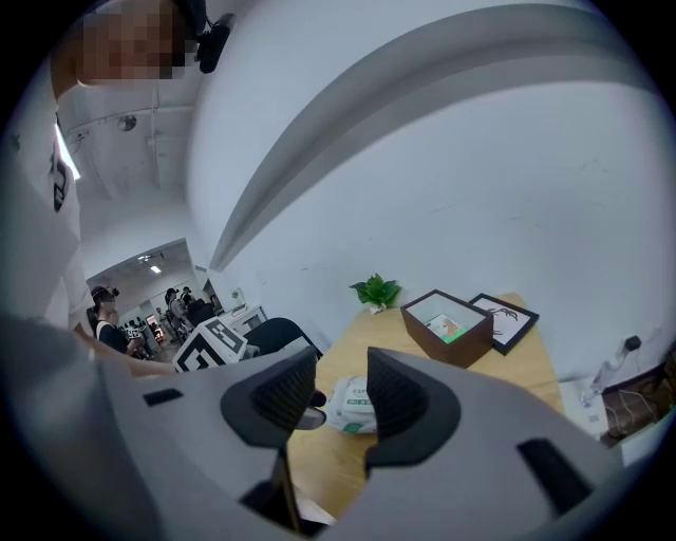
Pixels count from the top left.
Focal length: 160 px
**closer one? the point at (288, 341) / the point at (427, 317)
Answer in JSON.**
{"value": "point at (427, 317)"}

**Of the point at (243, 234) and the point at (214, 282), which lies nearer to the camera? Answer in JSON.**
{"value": "point at (243, 234)"}

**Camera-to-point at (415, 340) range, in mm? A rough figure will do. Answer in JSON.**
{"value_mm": 403}

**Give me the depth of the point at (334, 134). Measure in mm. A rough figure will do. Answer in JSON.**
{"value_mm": 515}

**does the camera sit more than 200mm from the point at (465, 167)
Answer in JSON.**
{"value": true}

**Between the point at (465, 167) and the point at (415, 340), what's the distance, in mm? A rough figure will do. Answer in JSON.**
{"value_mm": 515}

